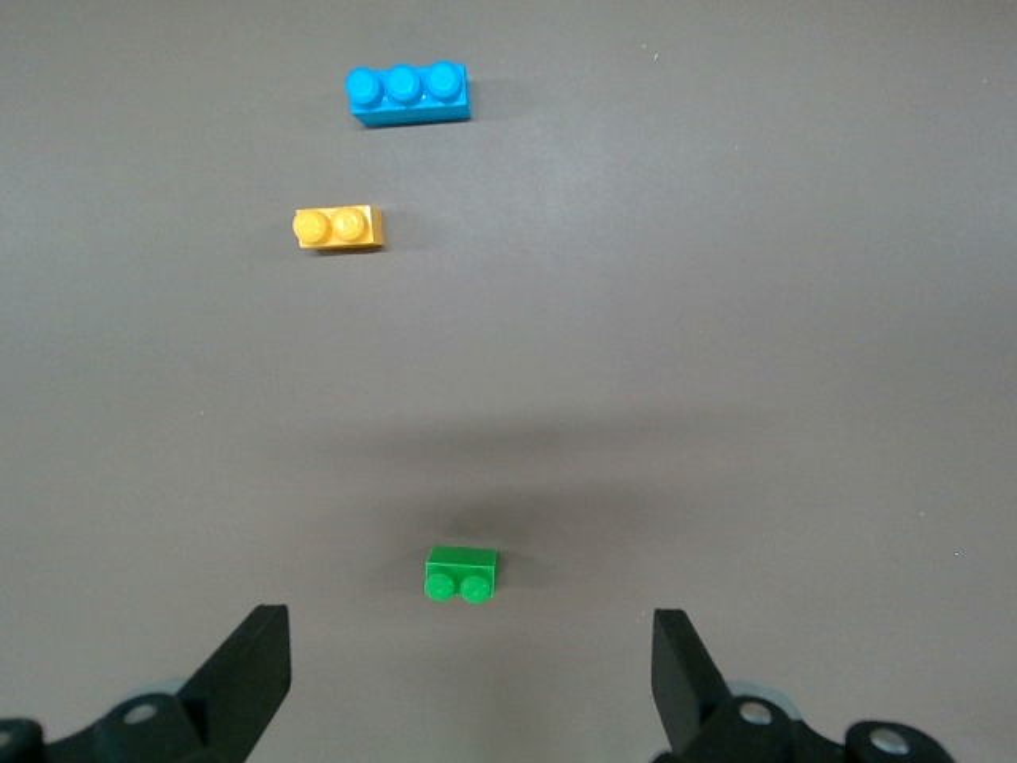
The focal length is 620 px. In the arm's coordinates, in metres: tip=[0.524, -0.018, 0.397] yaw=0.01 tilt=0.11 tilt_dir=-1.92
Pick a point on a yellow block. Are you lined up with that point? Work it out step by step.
Yellow block: pixel (326, 226)
Spot straight below the gripper: (519, 372)
Gap right in the image ≈ -0.154 m
Gap up in the image ≈ 0.130 m
Image right, in the arm's axes = (cos(yaw), sin(yaw)) = (cos(0.01), sin(0.01)) = (1.000, 0.010)
Image up, in the arm's axes = (-sin(yaw), cos(yaw)) = (-0.010, 1.000)
Move = gap right × image right + gap up × image up = -0.154 × (1.000, 0.010) + 0.130 × (-0.010, 1.000) = (-0.155, 0.128) m
New position = tip + move = (0.524, -0.018) + (-0.155, 0.128) = (0.369, 0.110) m
Length of the move = √((-0.155)² + 0.128²) = 0.201 m
Lined up (within 0.02 m)? 0.201 ≥ 0.02, so no
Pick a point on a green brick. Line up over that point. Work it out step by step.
Green brick: pixel (453, 571)
Spot straight below the gripper: (519, 372)
Gap right in the image ≈ -0.060 m
Gap up in the image ≈ -0.173 m
Image right, in the arm's axes = (cos(yaw), sin(yaw)) = (cos(0.01), sin(0.01)) = (1.000, 0.010)
Image up, in the arm's axes = (-sin(yaw), cos(yaw)) = (-0.010, 1.000)
Move = gap right × image right + gap up × image up = -0.060 × (1.000, 0.010) + (-0.173) × (-0.010, 1.000) = (-0.058, -0.174) m
New position = tip + move = (0.524, -0.018) + (-0.058, -0.174) = (0.466, -0.192) m
Length of the move = √((-0.058)² + (-0.174)²) = 0.183 m
Lined up already (within 0.02 m)? 0.183 ≥ 0.02, so no
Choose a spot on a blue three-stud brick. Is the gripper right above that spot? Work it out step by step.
Blue three-stud brick: pixel (404, 94)
Spot straight below the gripper: (519, 372)
Gap right in the image ≈ -0.086 m
Gap up in the image ≈ 0.228 m
Image right, in the arm's axes = (cos(yaw), sin(yaw)) = (cos(0.01), sin(0.01)) = (1.000, 0.010)
Image up, in the arm's axes = (-sin(yaw), cos(yaw)) = (-0.010, 1.000)
Move = gap right × image right + gap up × image up = -0.086 × (1.000, 0.010) + 0.228 × (-0.010, 1.000) = (-0.088, 0.227) m
New position = tip + move = (0.524, -0.018) + (-0.088, 0.227) = (0.436, 0.209) m
Length of the move = √((-0.088)² + 0.227²) = 0.243 m
Lined up (within 0.02 m)? 0.243 ≥ 0.02, so no
